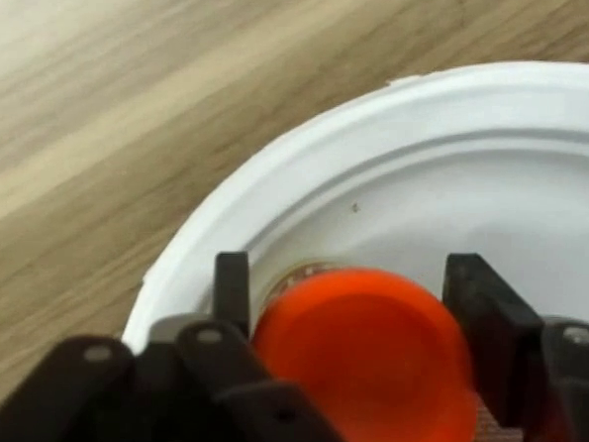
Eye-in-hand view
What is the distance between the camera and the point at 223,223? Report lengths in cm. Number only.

18.4

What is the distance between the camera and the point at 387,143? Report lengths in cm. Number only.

18.1

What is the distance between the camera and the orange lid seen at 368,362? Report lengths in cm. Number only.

15.6

